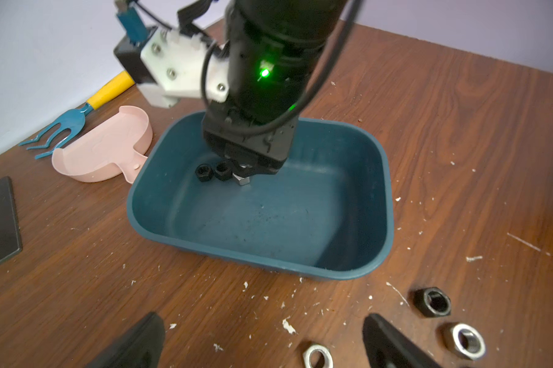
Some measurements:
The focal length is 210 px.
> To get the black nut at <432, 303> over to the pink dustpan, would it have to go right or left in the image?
left
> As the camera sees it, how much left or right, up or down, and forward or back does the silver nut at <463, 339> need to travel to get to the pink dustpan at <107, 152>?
left by 424 mm, up by 187 mm, forward by 141 mm
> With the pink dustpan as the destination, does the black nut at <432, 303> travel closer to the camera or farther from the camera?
farther
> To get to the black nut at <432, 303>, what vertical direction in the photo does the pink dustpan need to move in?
down
